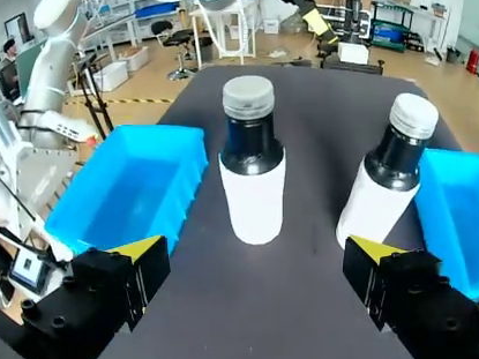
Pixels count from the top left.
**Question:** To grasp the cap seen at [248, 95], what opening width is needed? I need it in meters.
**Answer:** 0.037 meters

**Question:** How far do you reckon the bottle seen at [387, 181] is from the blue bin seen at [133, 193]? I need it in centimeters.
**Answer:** 34.5 centimeters

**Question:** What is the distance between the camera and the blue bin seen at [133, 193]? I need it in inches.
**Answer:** 13.2 inches

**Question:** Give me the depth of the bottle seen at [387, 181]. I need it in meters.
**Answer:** 0.192 meters

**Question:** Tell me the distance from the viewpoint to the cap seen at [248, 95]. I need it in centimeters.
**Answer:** 17.1 centimeters

